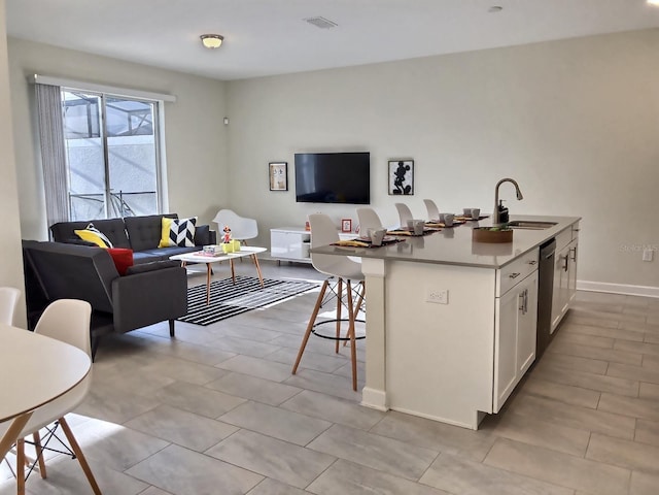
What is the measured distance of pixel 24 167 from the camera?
5938mm

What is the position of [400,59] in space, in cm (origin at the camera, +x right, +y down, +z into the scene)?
(87, -231, 693)

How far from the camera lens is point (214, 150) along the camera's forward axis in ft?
27.6

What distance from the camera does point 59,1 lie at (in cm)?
459

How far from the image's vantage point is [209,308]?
5.53 meters

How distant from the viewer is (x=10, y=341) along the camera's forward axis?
2.09m

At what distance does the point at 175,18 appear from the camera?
16.7 feet

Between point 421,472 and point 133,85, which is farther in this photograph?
point 133,85

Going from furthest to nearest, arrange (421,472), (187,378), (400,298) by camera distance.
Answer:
1. (187,378)
2. (400,298)
3. (421,472)

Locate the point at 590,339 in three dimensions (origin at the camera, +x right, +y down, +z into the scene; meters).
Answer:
(2.02, 0.71, 4.38)

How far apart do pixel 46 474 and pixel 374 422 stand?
1592 millimetres

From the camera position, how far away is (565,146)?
6062 mm

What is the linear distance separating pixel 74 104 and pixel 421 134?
4133 millimetres

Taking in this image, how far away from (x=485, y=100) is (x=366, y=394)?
4.38 m

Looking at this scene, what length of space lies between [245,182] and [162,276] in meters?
4.29

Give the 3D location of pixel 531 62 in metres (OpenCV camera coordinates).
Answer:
(2.20, -2.01, 6.14)

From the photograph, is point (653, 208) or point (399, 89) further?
point (399, 89)

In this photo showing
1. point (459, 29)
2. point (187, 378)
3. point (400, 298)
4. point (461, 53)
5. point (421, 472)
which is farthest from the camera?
point (461, 53)

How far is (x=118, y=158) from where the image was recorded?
7145mm

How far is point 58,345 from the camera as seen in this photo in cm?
201

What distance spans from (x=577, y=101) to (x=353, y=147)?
2.76 metres

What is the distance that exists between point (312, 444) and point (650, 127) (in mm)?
4867
